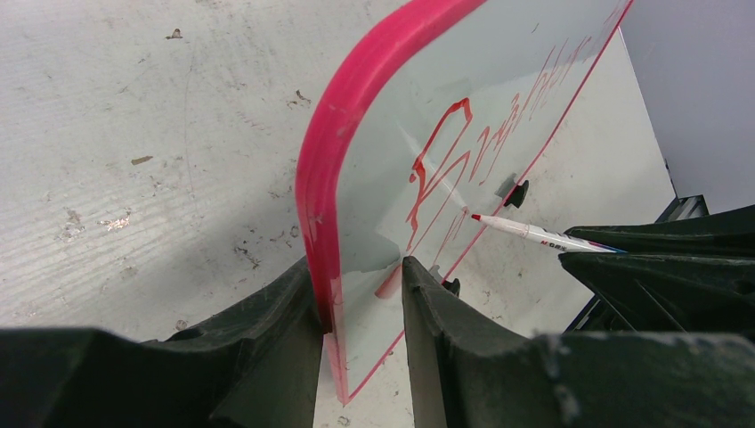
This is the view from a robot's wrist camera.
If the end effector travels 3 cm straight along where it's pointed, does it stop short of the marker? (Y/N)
Y.
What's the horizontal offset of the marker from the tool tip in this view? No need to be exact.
Right: 11 cm.
